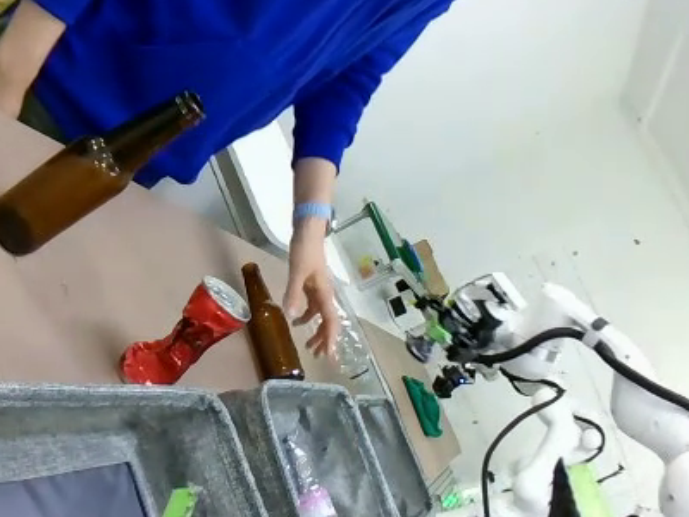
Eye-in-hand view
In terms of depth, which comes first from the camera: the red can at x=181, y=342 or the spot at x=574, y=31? red can at x=181, y=342
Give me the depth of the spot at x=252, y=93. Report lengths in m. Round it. 0.8
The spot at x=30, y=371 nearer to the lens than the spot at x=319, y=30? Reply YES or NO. YES.
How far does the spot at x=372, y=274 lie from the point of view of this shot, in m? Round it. 2.9
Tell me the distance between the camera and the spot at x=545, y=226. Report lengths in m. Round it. 3.5
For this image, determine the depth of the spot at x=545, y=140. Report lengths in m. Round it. 3.6
